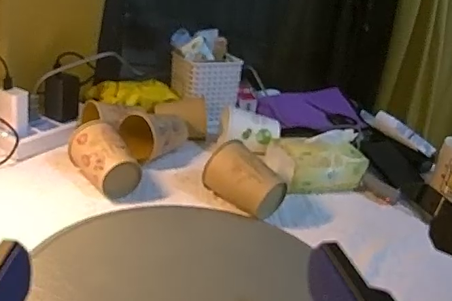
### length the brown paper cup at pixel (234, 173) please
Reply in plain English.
Best guess, 3.8 in.

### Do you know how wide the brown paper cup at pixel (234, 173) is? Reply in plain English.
My estimate is 2.4 in.

